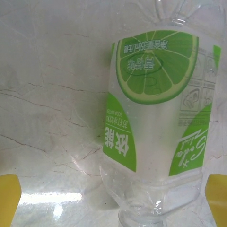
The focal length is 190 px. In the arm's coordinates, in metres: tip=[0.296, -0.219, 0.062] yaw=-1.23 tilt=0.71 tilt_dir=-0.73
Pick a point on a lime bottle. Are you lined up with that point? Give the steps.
Lime bottle: at (161, 118)
Spot straight below the gripper: (74, 159)
Error right in the picture ≈ 0.019 m
Error up in the picture ≈ 0.033 m
Picture right, in the arm's axes = (cos(yaw), sin(yaw)) = (cos(-1.23), sin(-1.23)) = (0.334, -0.942)
Picture up, in the arm's axes = (-sin(yaw), cos(yaw)) = (0.942, 0.334)
Move = error right × picture right + error up × picture up = 0.019 × (0.334, -0.942) + 0.033 × (0.942, 0.334) = (0.037, -0.007) m
Target = tip + move = (0.296, -0.219) + (0.037, -0.007) = (0.333, -0.226) m
Distance to move = √(0.037² + (-0.007)²) = 0.038 m
Lined up (within 0.02 m)? 0.038 ≥ 0.02, so no
